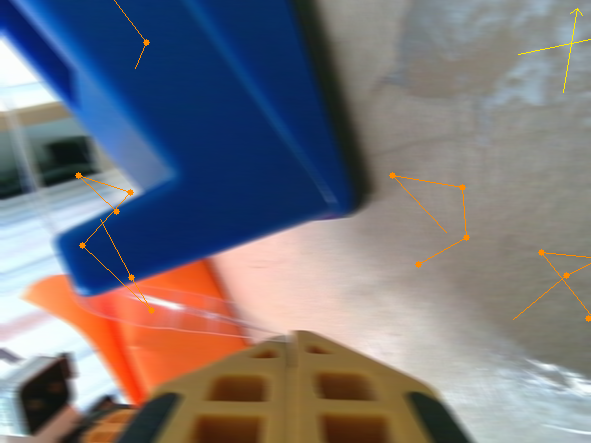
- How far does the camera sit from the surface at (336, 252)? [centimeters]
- I'd estimate 11.6 cm.
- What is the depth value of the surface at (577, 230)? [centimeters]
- About 5.6 cm.
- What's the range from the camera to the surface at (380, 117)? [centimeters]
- About 8.0 cm.
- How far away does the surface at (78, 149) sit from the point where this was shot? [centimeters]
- About 383.6 cm.
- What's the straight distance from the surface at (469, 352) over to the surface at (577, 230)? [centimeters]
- Roughly 4.1 cm.
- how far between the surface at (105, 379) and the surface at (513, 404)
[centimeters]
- My estimate is 90.2 cm.
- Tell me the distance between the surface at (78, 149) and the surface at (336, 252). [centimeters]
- Around 443.9 cm, point to point.
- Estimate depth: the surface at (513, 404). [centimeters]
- Looks like 8.0 cm.
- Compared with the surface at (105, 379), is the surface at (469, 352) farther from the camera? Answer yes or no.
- no
